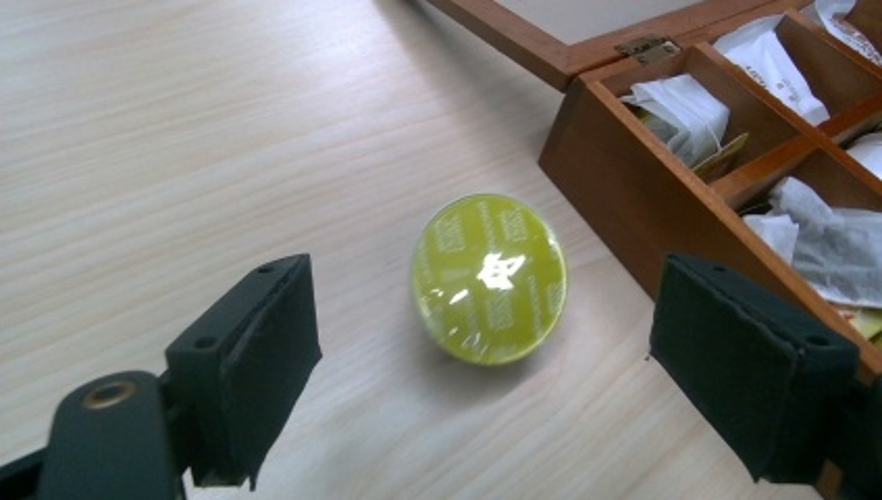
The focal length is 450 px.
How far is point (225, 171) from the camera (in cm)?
18.7
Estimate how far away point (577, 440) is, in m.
0.150
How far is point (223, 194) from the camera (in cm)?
18.2
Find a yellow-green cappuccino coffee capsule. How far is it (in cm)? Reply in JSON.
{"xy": [487, 269], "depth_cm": 13.5}
